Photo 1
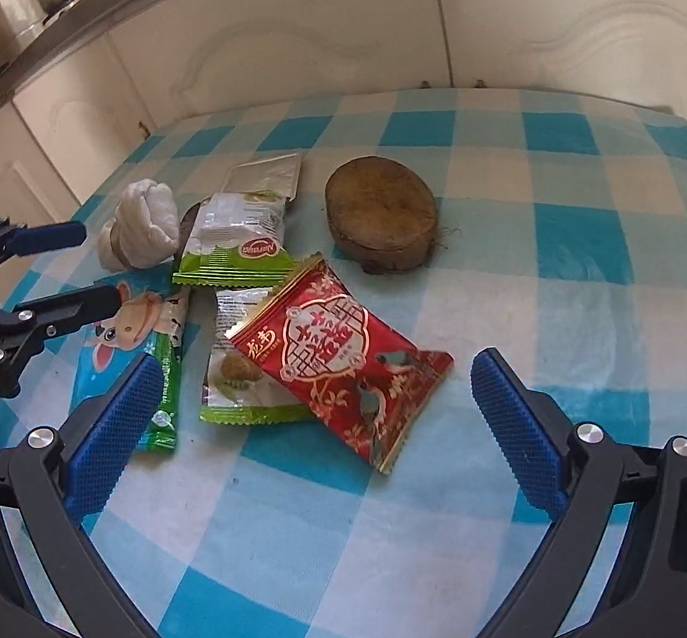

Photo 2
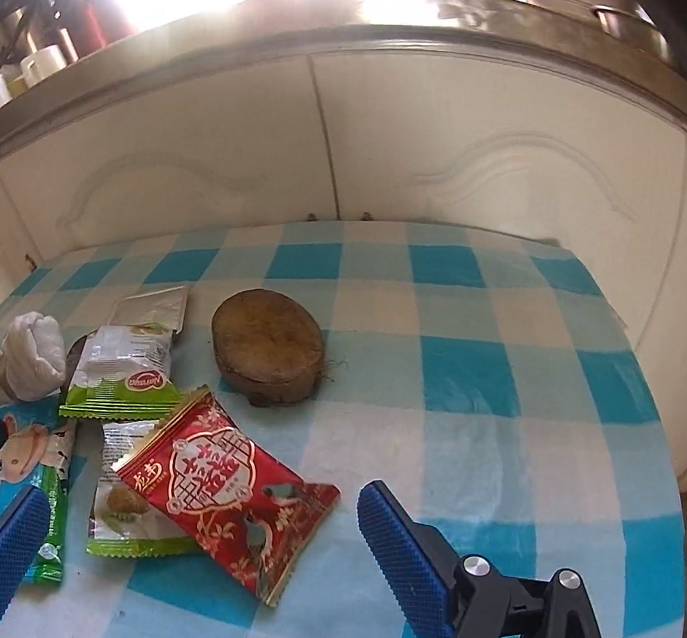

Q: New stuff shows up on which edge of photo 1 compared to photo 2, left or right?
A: Left.
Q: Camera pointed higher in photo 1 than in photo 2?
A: No.
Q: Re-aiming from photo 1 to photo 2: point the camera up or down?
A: Up.
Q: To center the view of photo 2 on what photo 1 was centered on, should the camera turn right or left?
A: Left.
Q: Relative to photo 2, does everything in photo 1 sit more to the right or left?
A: Right.
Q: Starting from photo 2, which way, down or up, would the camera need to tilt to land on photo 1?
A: Down.
